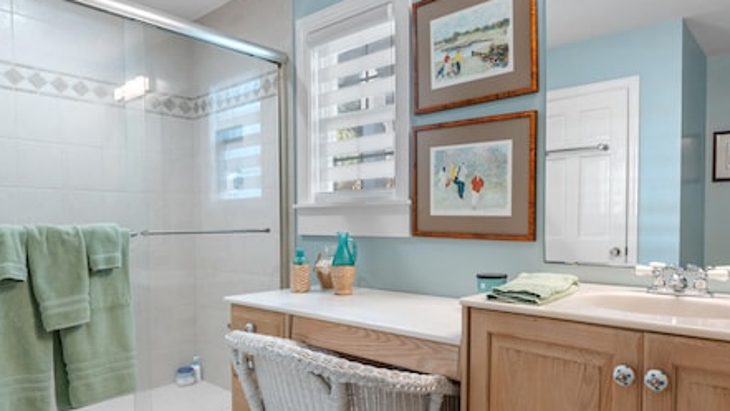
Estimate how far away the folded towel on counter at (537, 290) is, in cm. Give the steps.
Edge pixels: (492, 289), (577, 288)
Physical size ~ 22.5 cm
Size in pixels = sqrt((577 - 492)**2 + (289 - 288)**2) = 85 px
Focal length ~ 490 px
Distance from the camera = focal length * physical size / size in pixels = 490 * 22.5 / 85 = 129.7 cm
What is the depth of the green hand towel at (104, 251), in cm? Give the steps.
Edge pixels: (81, 236), (130, 236)
Physical size ~ 19.4 cm
Size in pixels = 130 - 81 = 49 px
Distance from the camera = focal length * physical size / size in pixels = 490 * 19.4 / 49 = 194.0 cm
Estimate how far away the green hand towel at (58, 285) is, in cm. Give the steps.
Edge pixels: (53, 226), (66, 329)
Physical size ~ 38.5 cm
Size in pixels = sqrt((66 - 53)**2 + (329 - 226)**2) = 104 px
Distance from the camera = focal length * physical size / size in pixels = 490 * 38.5 / 104 = 181.4 cm
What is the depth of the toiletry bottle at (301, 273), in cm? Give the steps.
Edge pixels: (300, 248), (300, 293)
Physical size ~ 19.7 cm
Size in pixels = 293 - 248 = 45 px
Distance from the camera = focal length * physical size / size in pixels = 490 * 19.7 / 45 = 214.5 cm
